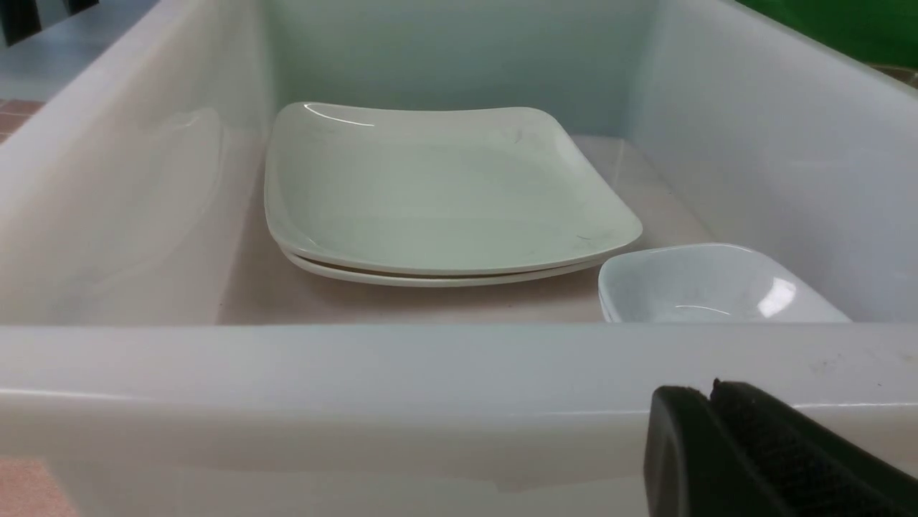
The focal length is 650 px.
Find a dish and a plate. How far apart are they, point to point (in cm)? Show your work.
Dish: pixel (699, 282), depth ≈ 38.3 cm
Plate: pixel (412, 192), depth ≈ 47.7 cm
Gap in the image plane ≈ 18.8 cm
Depth gap = 47.7 − 38.3 = 9.4 cm
Distance = √(gap in the image plane² + depth gap²) = √(18.8² + 9.4²) = 21.0 cm
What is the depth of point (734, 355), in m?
0.14
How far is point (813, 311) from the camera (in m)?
0.35
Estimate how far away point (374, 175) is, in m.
0.49
